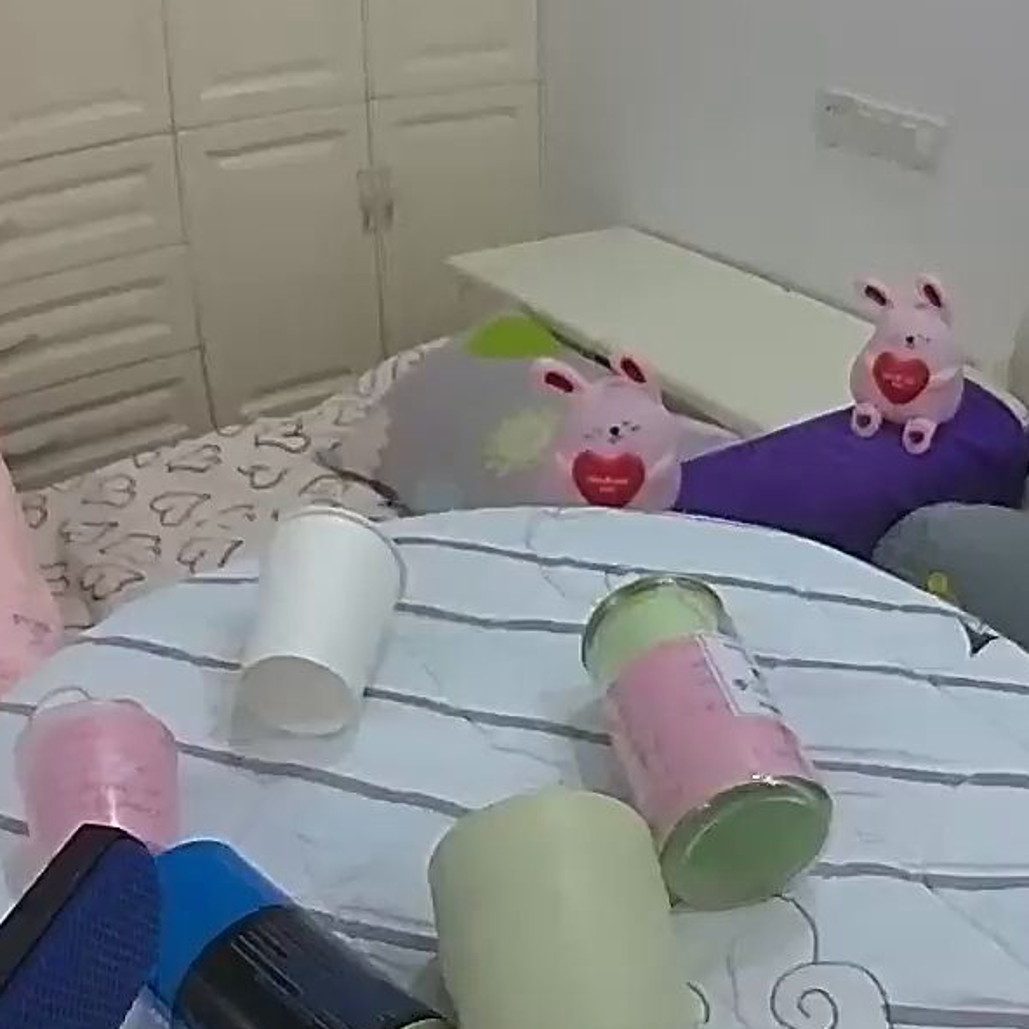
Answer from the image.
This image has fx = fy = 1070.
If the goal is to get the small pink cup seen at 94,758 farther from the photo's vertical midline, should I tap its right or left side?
Right.
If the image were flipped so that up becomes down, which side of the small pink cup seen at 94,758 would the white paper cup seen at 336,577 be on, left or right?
Right.
